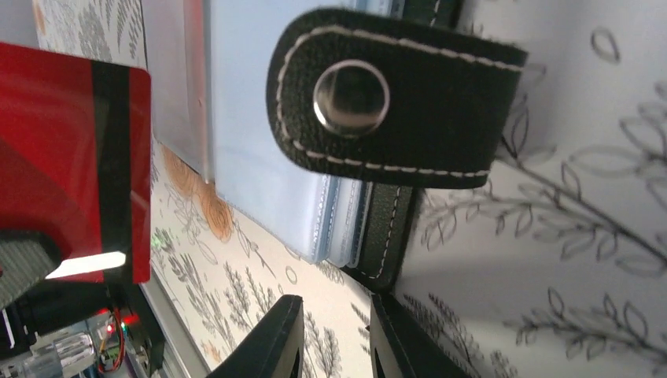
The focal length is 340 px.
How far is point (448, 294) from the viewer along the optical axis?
0.081m

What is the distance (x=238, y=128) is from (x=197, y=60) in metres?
0.047

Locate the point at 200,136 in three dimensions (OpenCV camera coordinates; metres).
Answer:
(-0.058, -0.024, 0.144)

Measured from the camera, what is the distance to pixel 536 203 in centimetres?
6.3

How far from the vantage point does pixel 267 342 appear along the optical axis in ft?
0.214

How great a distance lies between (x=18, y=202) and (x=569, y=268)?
0.163 m

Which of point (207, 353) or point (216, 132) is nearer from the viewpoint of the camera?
point (216, 132)

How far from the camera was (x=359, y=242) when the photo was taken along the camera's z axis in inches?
3.56

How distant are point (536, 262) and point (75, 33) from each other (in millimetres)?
343

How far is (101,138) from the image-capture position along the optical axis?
0.114 meters

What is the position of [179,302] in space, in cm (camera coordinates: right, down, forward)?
(-10.6, 7.6, 23.0)

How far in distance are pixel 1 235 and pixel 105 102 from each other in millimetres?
60

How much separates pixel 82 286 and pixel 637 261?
0.352 m

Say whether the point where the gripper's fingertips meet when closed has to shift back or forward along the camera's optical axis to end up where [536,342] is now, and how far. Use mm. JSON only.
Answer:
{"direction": "back", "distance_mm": 27}

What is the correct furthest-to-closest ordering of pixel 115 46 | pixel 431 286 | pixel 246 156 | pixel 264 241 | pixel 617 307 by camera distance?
pixel 115 46 > pixel 264 241 > pixel 246 156 > pixel 431 286 > pixel 617 307

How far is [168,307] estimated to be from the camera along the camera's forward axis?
0.255 m

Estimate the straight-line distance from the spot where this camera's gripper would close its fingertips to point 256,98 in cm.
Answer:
6.6

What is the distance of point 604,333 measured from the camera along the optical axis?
0.060 metres

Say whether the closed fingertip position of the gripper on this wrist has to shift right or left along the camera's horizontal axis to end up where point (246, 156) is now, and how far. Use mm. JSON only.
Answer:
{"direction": "left", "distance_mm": 30}

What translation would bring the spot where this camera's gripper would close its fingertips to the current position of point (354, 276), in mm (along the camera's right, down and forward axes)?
(4, -9, 6)

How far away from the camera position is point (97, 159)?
0.383ft

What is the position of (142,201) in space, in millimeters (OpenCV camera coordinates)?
(-73, 4, 128)

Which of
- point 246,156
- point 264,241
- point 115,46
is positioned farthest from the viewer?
point 115,46

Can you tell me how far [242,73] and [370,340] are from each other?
8.5 cm

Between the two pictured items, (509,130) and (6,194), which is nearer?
(509,130)

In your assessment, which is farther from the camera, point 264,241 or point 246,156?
point 264,241

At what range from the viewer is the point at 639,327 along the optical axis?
56 mm
